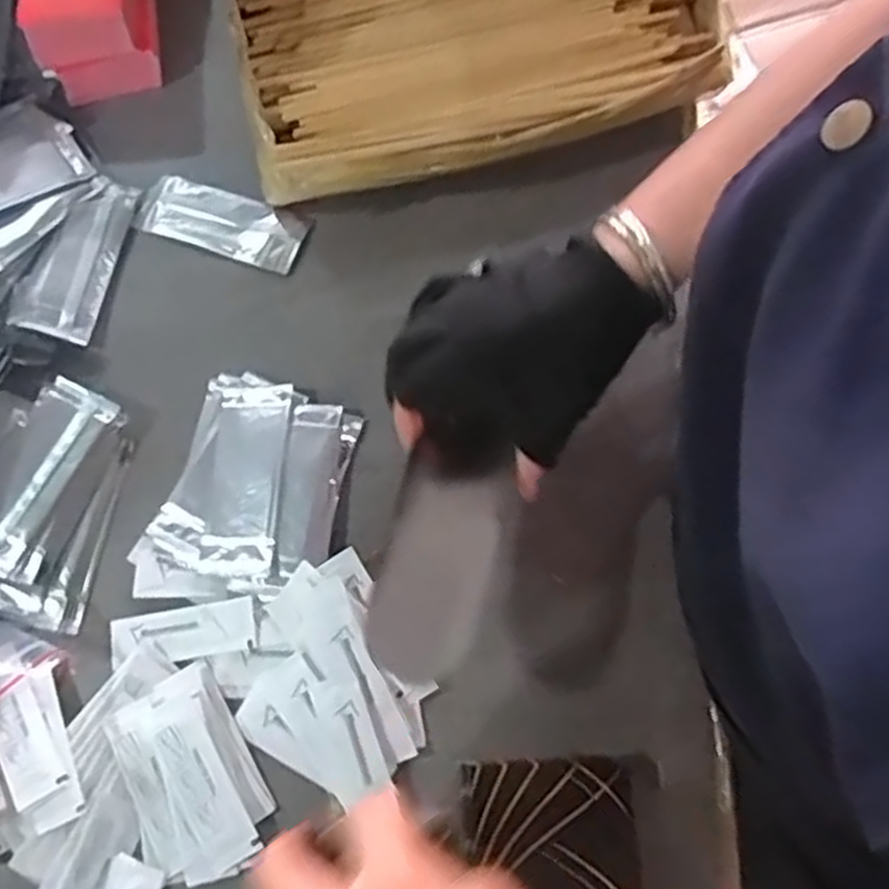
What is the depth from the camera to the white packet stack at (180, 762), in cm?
45.2
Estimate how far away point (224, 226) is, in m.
0.569
